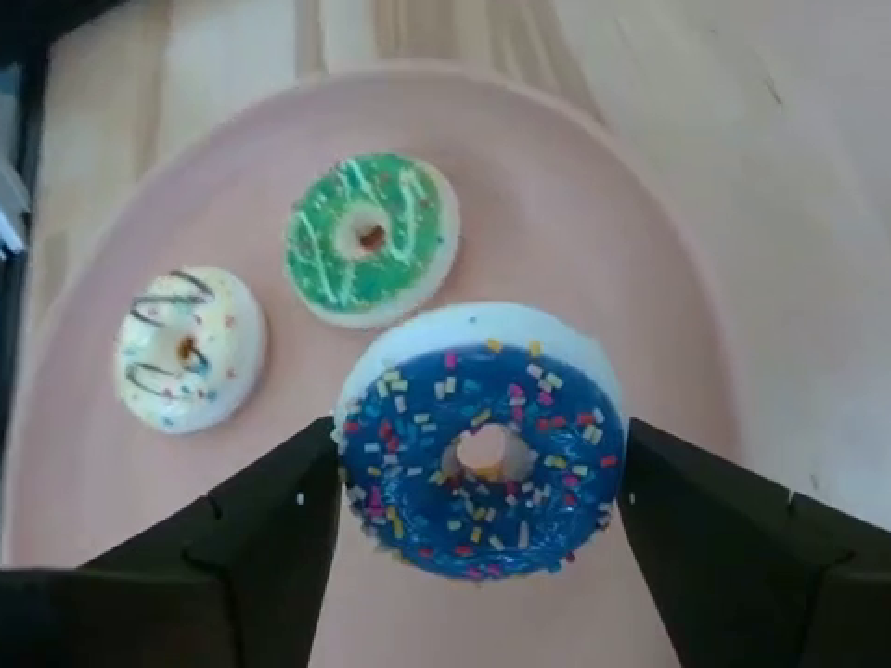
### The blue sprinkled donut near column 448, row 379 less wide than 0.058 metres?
Yes

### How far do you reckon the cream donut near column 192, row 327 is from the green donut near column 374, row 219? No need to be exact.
The distance is about 0.06 metres.

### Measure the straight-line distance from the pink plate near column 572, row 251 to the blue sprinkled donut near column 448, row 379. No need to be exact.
roughly 0.07 metres

